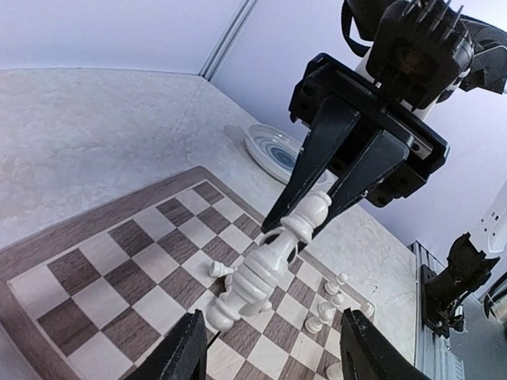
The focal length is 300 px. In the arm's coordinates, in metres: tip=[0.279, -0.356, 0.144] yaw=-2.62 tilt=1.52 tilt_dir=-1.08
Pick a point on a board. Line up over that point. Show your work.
Board: at (100, 254)
Spot straight below the gripper: below the picture
Error right in the picture ~ -0.082 m
Error up in the picture ~ 0.084 m
Picture right, in the arm's axes = (cos(yaw), sin(yaw)) = (cos(-2.62), sin(-2.62)) = (-0.867, -0.498)
Picture up, in the arm's axes = (-sin(yaw), cos(yaw)) = (0.498, -0.867)
Move = error right * picture right + error up * picture up = -0.082 * (-0.867, -0.498) + 0.084 * (0.498, -0.867) = (0.113, -0.032) m
New position = tip + move = (0.279, -0.356) + (0.113, -0.032) = (0.392, -0.388) m
Distance to move = sqrt(0.113**2 + (-0.032)**2) = 0.117 m
Lined up to begin with (within 0.02 m)? 0.117 >= 0.02, so no
